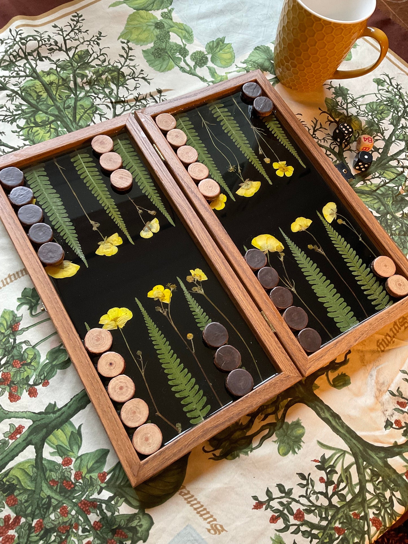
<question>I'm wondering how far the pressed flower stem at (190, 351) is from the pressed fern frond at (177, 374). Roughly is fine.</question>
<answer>Looks like 2 cm.</answer>
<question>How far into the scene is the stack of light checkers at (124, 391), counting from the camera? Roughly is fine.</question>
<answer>45 cm.</answer>
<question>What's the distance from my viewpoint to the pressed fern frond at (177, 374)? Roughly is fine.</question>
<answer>The depth is 47 cm.</answer>
